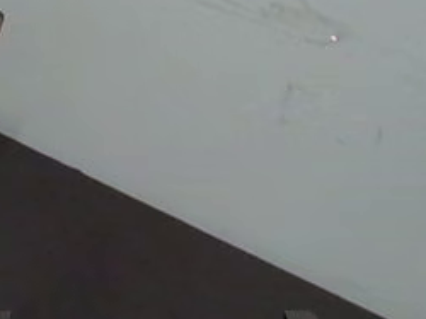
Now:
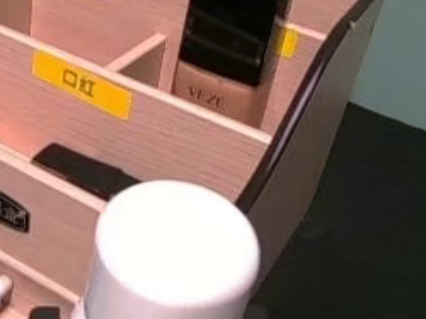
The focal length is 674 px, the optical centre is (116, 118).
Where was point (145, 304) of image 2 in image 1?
out of view
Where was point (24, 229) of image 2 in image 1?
out of view
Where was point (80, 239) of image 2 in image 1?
out of view
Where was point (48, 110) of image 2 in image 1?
out of view
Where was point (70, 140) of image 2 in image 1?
out of view
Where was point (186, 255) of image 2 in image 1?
out of view
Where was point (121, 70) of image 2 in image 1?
out of view
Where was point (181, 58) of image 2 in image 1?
out of view
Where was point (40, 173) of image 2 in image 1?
out of view
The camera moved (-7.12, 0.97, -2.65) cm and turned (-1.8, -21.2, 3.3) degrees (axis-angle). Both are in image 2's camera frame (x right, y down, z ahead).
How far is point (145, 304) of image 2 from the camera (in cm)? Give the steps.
Same point in image 1: out of view, so can't triangulate
Depth by eye: about 12.2 cm
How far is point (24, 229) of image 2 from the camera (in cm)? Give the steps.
Same point in image 1: out of view, so can't triangulate
Depth by eye: about 25.1 cm
